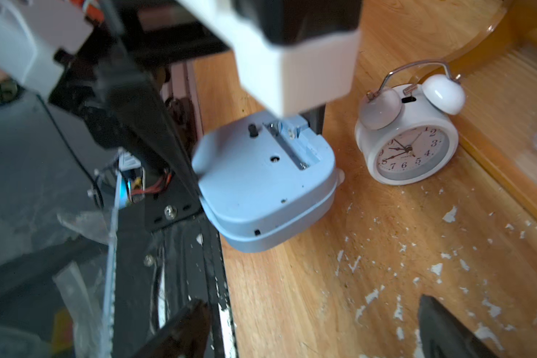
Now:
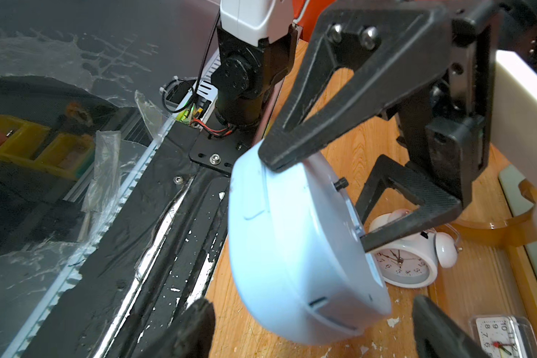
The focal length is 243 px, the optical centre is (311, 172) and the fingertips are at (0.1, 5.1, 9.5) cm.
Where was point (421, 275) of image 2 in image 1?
[442, 144]
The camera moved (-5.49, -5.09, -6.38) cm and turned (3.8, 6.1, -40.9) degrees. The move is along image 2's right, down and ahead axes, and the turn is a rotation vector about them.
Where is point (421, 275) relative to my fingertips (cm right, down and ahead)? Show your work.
Match in image 1: (442, 144)
Lens distortion: small, but non-square pixels can throw off triangulation
Depth ≈ 30.0 cm
Right of the camera ≈ 13.6 cm
Down from the camera ≈ 11.8 cm
From the fingertips = (right, down, depth) - fingertips = (13.6, 11.8, 30.0) - (0.1, 5.1, 9.5) = (13.5, 6.7, 20.5) cm
Would the fingertips close on that exact spot? no
